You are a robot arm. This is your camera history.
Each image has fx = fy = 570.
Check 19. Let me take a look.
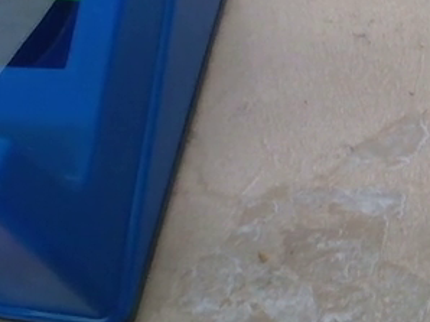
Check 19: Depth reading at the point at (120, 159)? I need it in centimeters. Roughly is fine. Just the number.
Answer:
15
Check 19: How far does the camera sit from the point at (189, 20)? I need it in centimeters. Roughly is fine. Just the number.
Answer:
18
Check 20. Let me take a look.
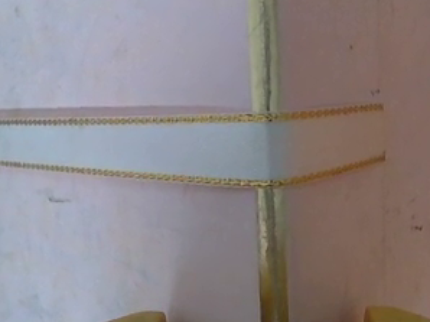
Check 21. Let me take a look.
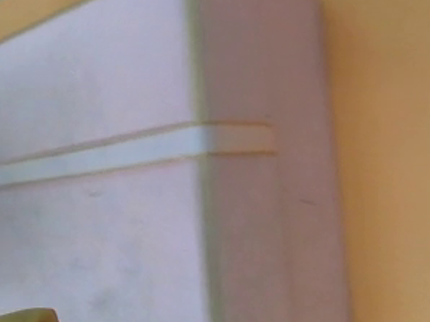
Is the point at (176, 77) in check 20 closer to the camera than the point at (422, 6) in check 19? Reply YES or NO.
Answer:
YES
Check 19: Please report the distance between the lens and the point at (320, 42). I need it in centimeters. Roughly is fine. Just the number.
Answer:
20
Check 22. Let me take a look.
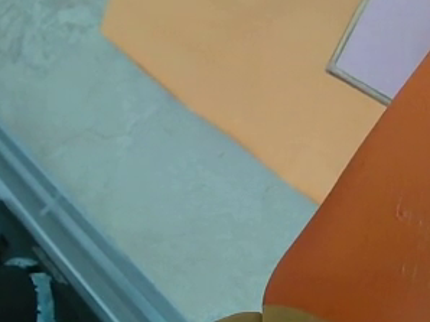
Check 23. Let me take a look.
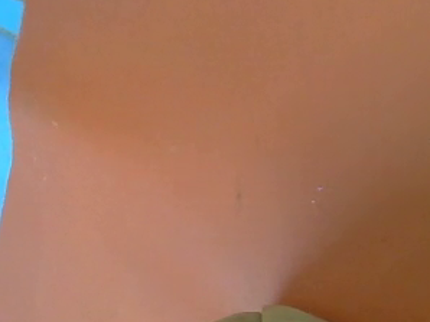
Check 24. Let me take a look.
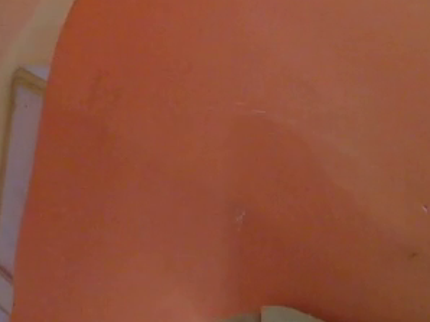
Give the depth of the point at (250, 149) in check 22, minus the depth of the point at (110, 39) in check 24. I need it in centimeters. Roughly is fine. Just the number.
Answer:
18
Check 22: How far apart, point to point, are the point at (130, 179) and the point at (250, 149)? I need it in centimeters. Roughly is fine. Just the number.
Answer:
10
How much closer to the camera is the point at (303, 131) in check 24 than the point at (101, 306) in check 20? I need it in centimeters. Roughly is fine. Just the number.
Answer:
2
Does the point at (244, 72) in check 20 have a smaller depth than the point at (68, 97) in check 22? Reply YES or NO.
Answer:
YES
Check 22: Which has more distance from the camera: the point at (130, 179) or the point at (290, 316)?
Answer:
point at (130, 179)
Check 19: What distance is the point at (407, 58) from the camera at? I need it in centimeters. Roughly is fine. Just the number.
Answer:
19
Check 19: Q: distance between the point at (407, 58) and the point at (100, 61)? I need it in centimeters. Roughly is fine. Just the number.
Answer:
11
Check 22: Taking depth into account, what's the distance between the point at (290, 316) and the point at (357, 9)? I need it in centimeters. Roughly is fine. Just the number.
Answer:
20
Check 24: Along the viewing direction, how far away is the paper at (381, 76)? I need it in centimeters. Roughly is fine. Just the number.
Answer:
8
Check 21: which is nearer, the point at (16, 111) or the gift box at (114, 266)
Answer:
gift box at (114, 266)
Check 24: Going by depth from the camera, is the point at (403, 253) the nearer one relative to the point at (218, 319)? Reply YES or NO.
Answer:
YES
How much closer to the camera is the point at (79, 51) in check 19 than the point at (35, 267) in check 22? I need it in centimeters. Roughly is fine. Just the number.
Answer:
27
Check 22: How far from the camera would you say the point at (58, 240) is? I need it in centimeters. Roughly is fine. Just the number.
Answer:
41
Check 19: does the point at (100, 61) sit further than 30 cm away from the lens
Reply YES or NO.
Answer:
NO
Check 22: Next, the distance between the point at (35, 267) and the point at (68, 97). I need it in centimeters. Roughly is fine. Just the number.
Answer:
12
